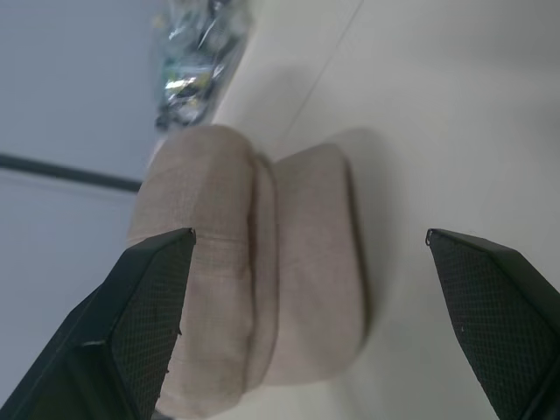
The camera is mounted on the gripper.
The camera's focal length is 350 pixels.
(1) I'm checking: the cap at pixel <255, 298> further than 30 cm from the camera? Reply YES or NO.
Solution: NO
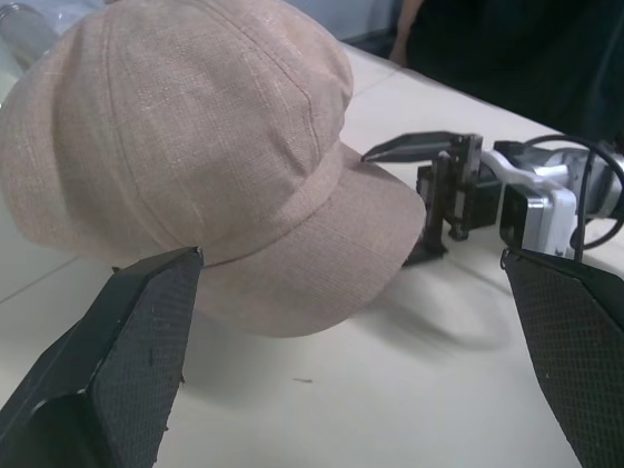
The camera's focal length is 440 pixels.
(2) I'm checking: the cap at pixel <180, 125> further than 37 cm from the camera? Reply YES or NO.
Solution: NO
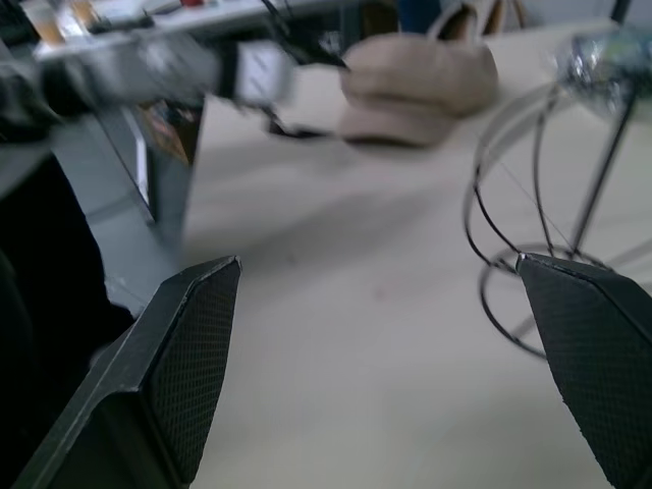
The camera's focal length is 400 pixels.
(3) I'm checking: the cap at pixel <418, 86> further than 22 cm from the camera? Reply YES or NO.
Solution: YES
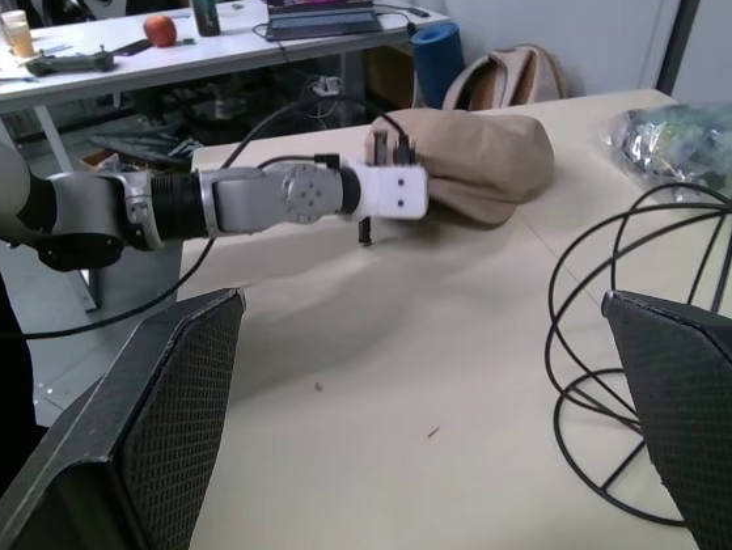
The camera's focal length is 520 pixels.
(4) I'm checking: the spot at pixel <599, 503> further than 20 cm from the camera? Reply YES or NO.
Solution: YES
